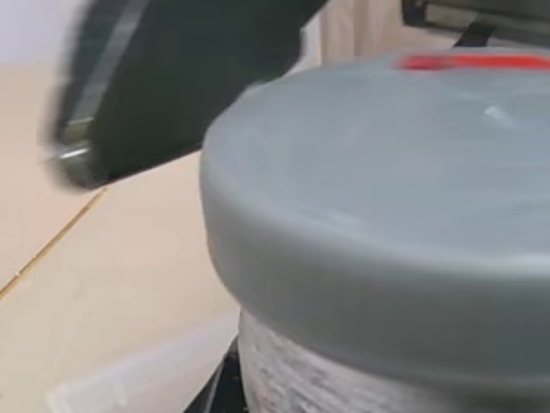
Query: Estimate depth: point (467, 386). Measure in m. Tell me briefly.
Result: Looking through the camera, point (467, 386) is about 0.05 m away.
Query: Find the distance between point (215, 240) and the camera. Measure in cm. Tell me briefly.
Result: The camera is separated from point (215, 240) by 6 cm.
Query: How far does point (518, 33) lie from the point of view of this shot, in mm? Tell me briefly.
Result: The estimated depth of point (518, 33) from the camera is 111 mm.
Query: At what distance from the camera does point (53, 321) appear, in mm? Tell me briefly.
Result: The z-distance from the camera to point (53, 321) is 358 mm.
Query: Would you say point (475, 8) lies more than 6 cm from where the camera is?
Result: yes
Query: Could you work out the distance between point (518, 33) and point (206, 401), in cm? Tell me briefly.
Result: The distance of point (518, 33) from point (206, 401) is about 8 cm.
